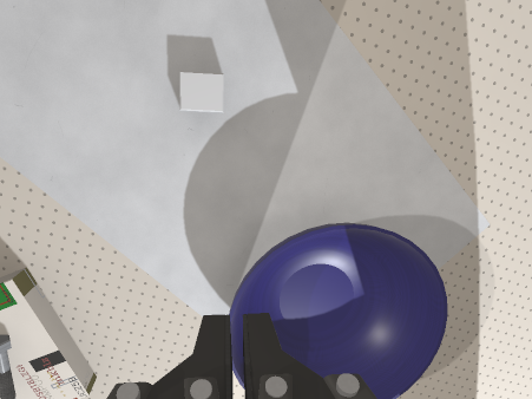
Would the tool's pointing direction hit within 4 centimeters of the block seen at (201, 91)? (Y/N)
Y.
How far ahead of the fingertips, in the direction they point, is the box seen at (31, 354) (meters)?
0.132 meters.
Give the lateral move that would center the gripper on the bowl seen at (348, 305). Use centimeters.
Right: 11.7 centimeters.
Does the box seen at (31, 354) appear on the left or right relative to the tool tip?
Left.
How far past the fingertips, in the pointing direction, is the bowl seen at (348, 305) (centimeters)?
17.7 centimeters.
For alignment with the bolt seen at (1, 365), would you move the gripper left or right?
Left.
